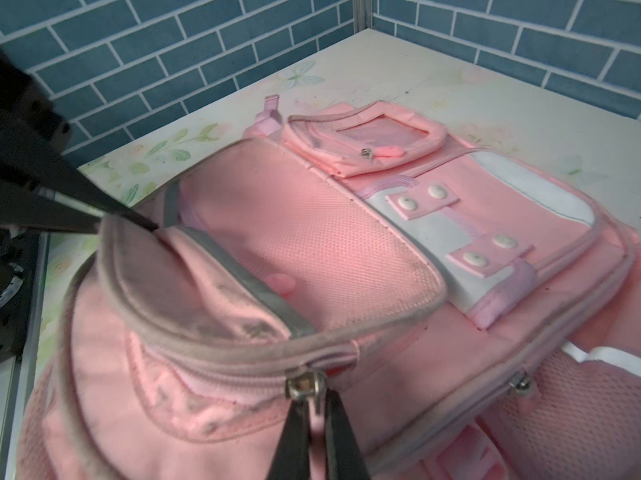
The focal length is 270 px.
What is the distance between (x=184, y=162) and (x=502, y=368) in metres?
0.483

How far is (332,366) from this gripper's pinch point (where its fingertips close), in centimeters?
1.4

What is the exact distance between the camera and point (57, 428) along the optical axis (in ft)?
0.330

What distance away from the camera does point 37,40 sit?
43.5 cm

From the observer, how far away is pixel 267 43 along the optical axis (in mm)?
615

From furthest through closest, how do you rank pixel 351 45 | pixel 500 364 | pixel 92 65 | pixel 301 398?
pixel 351 45
pixel 92 65
pixel 500 364
pixel 301 398

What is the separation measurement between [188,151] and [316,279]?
1.394 feet

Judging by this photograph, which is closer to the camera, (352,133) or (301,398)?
(301,398)

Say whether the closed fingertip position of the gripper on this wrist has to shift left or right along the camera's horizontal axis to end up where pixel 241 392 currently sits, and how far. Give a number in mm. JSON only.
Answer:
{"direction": "left", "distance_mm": 25}

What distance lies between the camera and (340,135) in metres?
0.274

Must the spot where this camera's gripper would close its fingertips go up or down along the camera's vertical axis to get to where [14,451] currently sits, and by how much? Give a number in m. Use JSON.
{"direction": "down", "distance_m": 0.122}

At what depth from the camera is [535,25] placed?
16.21 inches

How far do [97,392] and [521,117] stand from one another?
1.639 ft

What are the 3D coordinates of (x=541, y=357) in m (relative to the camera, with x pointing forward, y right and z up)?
(0.141, 0.115, -0.057)

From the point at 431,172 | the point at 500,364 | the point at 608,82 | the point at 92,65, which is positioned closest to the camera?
the point at 500,364

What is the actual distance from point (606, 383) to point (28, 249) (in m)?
0.606

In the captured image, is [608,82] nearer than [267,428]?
No

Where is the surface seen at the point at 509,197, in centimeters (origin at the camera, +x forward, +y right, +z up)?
(22.0, 15.0, 3.2)

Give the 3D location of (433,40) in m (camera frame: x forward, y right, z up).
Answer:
(0.564, 0.225, 0.374)

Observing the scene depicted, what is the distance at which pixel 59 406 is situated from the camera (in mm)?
105

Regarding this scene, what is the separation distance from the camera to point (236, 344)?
9.3cm

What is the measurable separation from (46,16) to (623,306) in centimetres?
76.2

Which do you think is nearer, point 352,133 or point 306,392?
point 306,392

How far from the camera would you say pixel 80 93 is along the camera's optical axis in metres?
0.497

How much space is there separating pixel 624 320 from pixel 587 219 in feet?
0.233

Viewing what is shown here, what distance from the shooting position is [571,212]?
206mm

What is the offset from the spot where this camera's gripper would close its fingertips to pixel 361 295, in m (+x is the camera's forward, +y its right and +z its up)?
(0.048, 0.025, 0.027)
